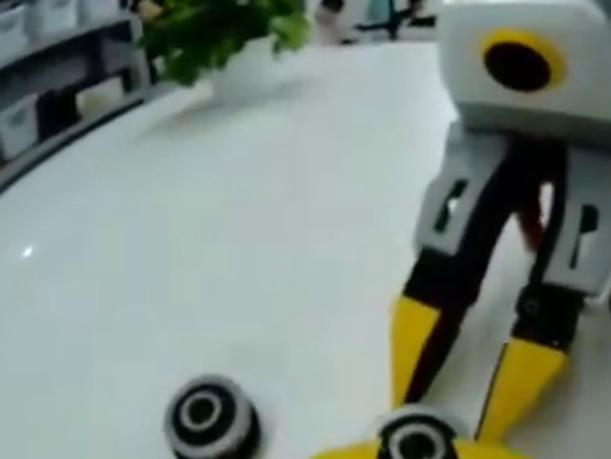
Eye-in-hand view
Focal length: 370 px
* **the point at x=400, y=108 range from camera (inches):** 20.6
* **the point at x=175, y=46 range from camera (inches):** 25.7
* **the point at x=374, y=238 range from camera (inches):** 10.0
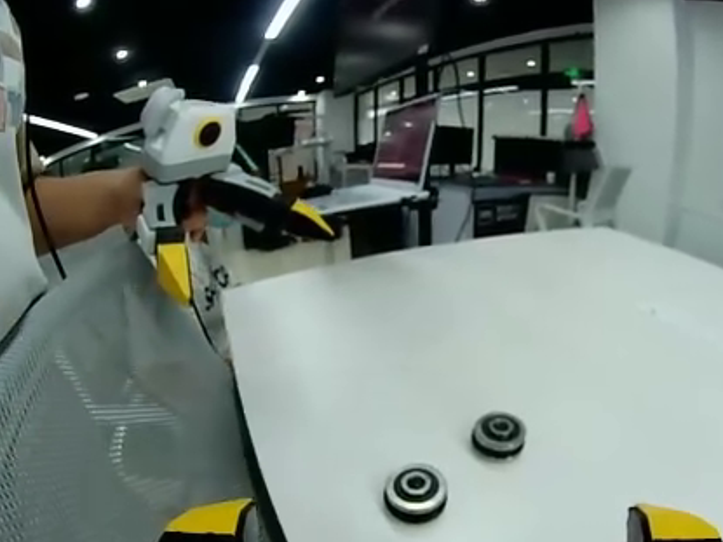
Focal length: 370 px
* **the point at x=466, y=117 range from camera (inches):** 171.0
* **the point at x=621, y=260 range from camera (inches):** 27.5
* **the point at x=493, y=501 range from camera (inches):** 8.1
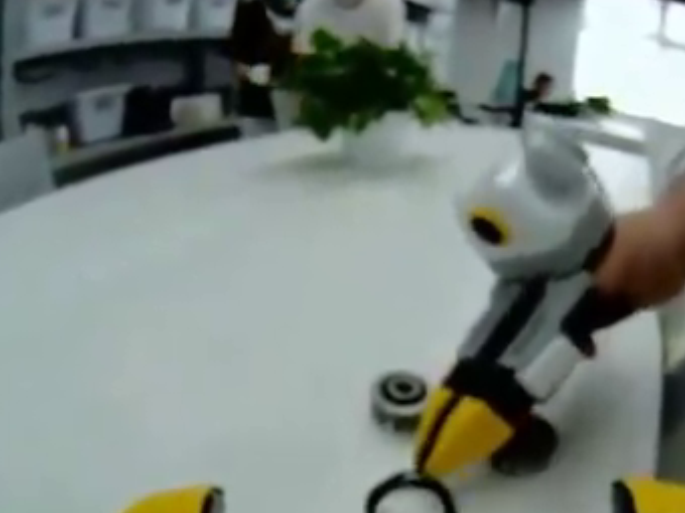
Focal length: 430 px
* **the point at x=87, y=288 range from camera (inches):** 16.9
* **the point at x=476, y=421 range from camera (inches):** 7.5
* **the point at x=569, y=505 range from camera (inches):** 7.2
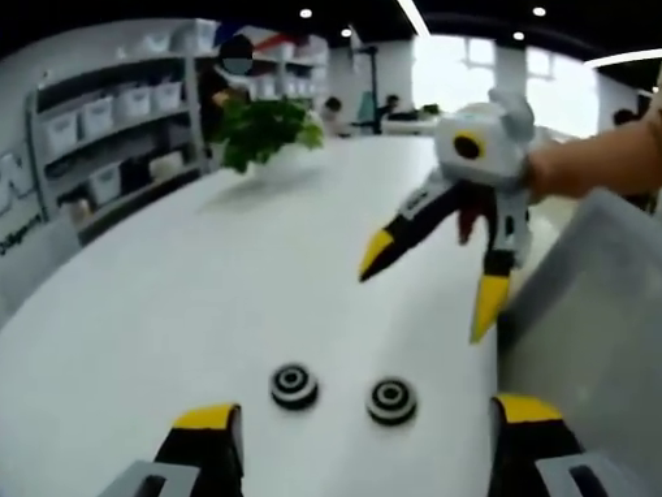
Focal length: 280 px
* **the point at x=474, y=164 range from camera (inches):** 7.5
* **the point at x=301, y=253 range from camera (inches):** 17.7
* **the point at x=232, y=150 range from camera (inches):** 29.7
